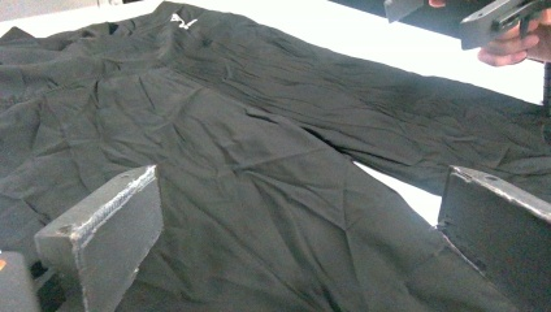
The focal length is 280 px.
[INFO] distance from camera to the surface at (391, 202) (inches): 6.9
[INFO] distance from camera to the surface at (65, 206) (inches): 6.3
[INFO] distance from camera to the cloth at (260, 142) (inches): 8.1
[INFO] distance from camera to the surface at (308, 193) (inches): 7.1
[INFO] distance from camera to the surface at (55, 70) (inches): 8.9
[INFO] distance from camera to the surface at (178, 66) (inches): 10.9
